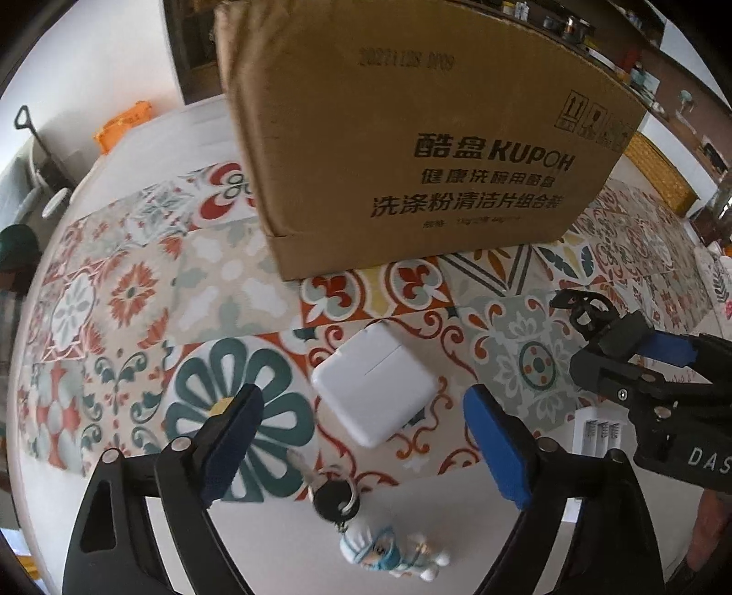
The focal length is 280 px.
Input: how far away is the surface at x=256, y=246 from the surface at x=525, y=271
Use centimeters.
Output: Roughly 19.6 cm.
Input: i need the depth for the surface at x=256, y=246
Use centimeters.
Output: Close to 18.2 cm.
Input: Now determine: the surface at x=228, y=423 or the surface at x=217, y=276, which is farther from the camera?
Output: That's the surface at x=217, y=276.
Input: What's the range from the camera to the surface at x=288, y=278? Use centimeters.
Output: Around 16.2 cm.
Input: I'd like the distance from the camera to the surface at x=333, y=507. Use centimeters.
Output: Estimated at 10.6 cm.
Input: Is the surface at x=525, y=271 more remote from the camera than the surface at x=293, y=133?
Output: Yes
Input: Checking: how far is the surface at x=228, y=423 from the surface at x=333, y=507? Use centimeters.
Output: Around 6.9 cm, point to point.
